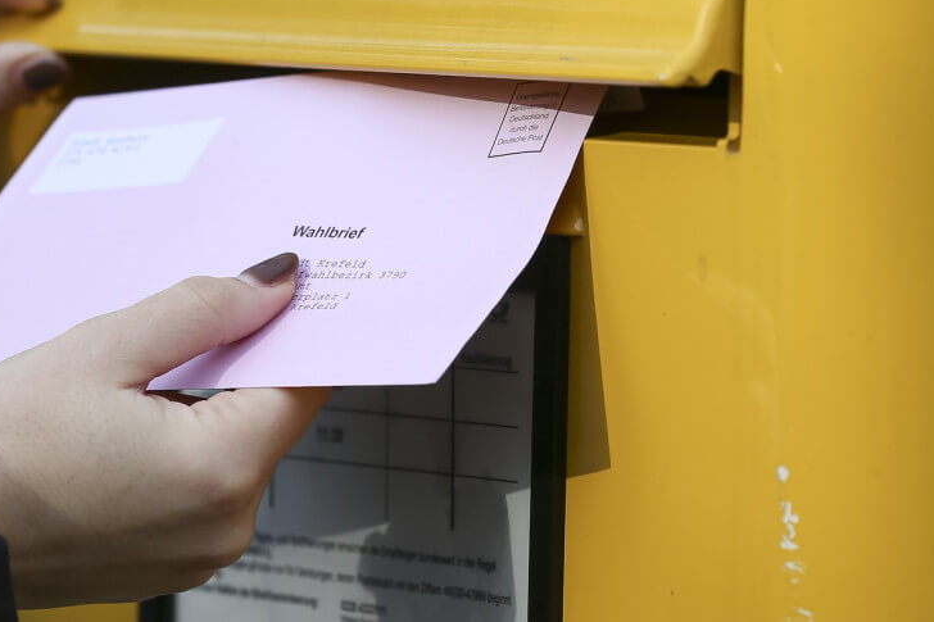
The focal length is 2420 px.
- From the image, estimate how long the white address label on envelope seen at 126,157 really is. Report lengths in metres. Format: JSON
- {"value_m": 0.071}
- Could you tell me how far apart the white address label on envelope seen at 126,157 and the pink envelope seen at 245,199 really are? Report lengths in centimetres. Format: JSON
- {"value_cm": 6.2}
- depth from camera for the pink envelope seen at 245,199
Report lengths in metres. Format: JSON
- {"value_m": 0.814}
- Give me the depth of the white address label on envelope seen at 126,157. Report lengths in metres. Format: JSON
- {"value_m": 0.854}
